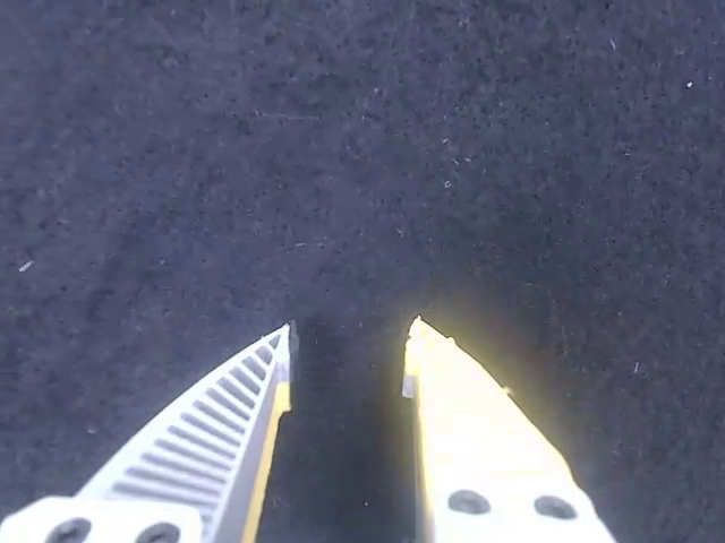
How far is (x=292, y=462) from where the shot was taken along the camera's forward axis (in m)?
0.13

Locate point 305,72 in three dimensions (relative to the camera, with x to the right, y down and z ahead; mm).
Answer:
(-11, -46, 124)

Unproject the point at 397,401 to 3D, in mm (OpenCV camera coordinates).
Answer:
(13, 36, 136)

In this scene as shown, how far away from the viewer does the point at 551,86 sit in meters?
0.14

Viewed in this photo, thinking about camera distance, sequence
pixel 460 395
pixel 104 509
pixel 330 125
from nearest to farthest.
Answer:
pixel 104 509, pixel 460 395, pixel 330 125

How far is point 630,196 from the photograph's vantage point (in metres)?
0.15

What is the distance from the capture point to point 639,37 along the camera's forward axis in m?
0.14

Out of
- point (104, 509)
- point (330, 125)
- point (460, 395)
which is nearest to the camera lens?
point (104, 509)

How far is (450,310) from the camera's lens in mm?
138

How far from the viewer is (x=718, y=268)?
6.08 inches

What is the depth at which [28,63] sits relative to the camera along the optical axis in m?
0.11

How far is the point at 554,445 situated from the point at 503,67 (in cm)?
10.6

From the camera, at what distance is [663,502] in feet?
0.51

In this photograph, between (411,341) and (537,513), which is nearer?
(537,513)

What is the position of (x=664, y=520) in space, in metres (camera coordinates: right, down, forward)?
(0.097, 0.079, 0.157)

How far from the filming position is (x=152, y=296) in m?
0.12

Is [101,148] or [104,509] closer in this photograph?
[104,509]

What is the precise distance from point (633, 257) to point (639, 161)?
2.7 centimetres

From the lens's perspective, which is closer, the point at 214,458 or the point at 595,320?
the point at 214,458

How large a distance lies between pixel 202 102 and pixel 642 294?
0.13m

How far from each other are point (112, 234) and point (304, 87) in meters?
0.06

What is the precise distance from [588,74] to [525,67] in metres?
0.02

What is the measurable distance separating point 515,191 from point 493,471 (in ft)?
0.27
